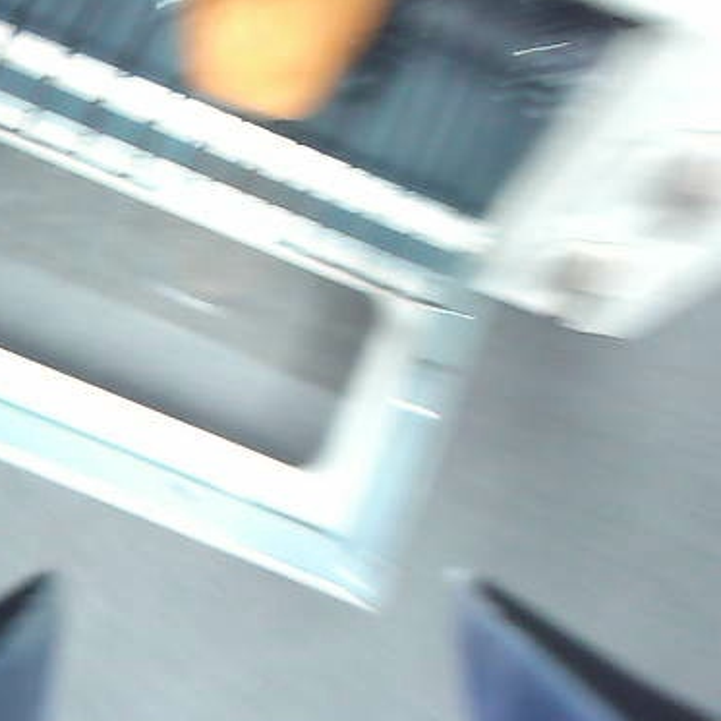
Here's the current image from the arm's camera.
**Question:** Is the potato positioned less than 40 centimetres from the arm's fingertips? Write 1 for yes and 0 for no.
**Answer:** 1

